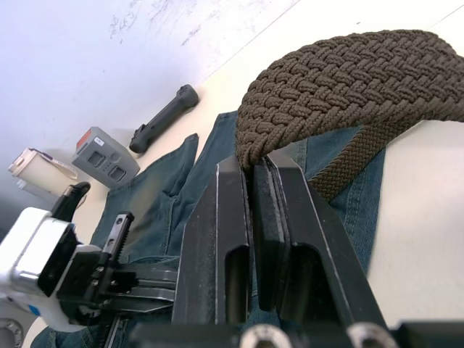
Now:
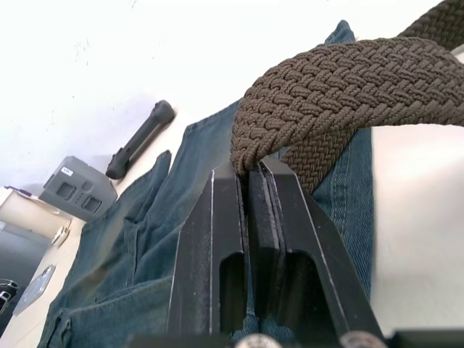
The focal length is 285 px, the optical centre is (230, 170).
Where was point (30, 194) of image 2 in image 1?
[51, 158]
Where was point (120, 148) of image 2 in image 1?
[143, 125]
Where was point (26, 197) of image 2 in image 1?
[48, 160]
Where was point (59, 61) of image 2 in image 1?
[94, 36]
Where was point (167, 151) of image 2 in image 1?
[195, 134]
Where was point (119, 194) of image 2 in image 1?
[143, 167]
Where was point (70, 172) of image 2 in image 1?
[102, 143]
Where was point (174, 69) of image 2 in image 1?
[201, 55]
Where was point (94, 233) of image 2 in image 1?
[119, 199]
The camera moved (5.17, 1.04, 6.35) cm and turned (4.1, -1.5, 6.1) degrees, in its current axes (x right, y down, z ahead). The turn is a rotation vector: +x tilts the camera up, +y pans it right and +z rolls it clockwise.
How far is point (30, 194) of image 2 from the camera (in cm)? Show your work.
Match in image 1: (51, 158)
Lens distortion: small
Without the rotation = (51, 158) rotated by (-4.1, 1.5, -6.1) degrees = (62, 197)
Parallax in x = 62 - 30 = 32 px
Pixels from centre = 62 - 230 = -168 px
Depth = (focal length * move right - pixels from centre * move ahead) / parallax = (285 * 5.17 - (-168) * 6.35) / 32 = (1473.45 - (-1066.8)) / 32 = 2540.25 / 32 = 79.4 cm
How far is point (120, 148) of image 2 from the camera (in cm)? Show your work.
Match in image 1: (143, 125)
Lens distortion: small
Without the rotation = (143, 125) rotated by (-4.1, 1.5, -6.1) degrees = (149, 155)
Parallax in x = 149 - 120 = 29 px
Pixels from centre = 149 - 230 = -81 px
Depth = (focal length * move right - pixels from centre * move ahead) / parallax = (285 * 5.17 - (-81) * 6.35) / 29 = (1473.45 - (-514.35)) / 29 = 1987.8 / 29 = 68.5 cm
